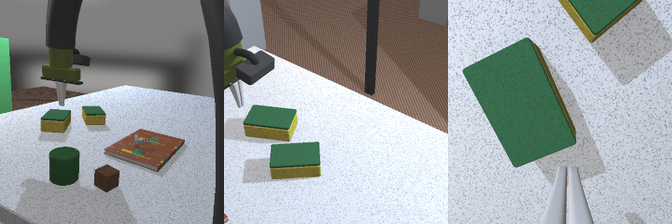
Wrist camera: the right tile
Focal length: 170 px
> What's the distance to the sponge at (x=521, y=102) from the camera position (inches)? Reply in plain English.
Roughly 5.4 in from the viewpoint.
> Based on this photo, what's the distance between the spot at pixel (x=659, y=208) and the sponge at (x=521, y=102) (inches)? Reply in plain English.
They're about 7.8 in apart.
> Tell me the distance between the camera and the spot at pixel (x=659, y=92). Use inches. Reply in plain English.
6.5 in, roughly.
